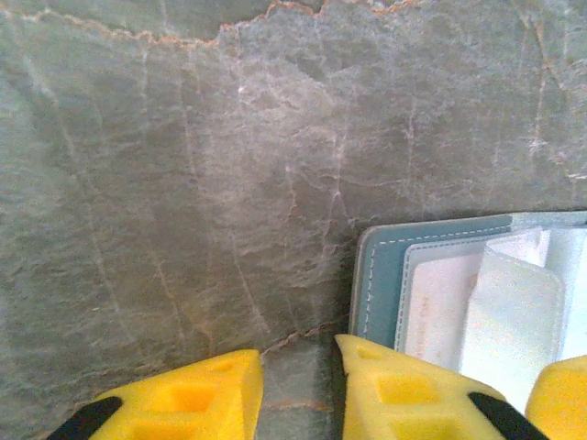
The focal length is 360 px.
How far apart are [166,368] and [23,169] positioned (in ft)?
0.171

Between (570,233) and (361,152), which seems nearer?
(361,152)

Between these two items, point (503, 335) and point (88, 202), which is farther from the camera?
point (503, 335)

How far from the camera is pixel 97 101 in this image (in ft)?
0.224

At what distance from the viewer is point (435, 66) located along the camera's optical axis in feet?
0.313

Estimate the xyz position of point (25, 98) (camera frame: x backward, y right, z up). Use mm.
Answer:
(-64, -47, 22)

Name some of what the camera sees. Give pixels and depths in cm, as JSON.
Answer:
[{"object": "teal card holder", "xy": [441, 274], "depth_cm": 10.8}]

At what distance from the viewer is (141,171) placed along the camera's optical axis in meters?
0.074

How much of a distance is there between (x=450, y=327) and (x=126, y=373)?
0.095 meters

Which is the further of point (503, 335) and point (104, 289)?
point (503, 335)

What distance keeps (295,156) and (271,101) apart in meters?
0.014

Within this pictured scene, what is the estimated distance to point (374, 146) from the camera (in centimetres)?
9.3

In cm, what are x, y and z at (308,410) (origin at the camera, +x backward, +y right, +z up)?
(-10.3, 0.6, -5.5)

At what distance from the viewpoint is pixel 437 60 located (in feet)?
0.313

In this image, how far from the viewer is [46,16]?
0.206ft

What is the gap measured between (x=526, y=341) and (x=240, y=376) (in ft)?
0.336

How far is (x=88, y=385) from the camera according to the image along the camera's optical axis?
0.258ft

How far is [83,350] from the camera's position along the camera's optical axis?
7.7cm
